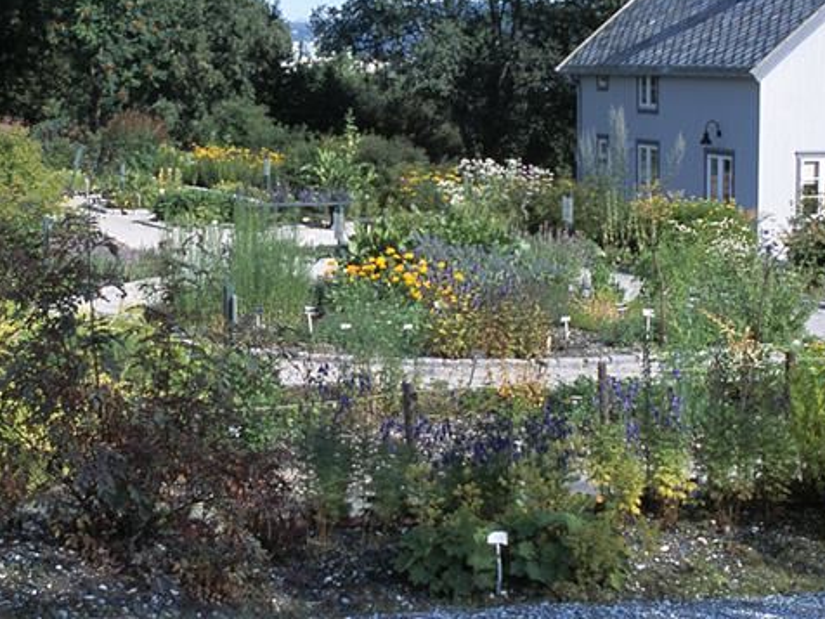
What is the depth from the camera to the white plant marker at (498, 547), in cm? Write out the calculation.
Edges: (501, 530), (496, 595)
Actual size across the view ~ 26.3 cm
Size in pixels = sqrt((501 - 496)**2 + (595 - 530)**2) = 65 px
Focal length ~ 1490 px
Distance = focal length * actual size / size in pixels = 1490 * 26.3 / 65 = 602.9 cm
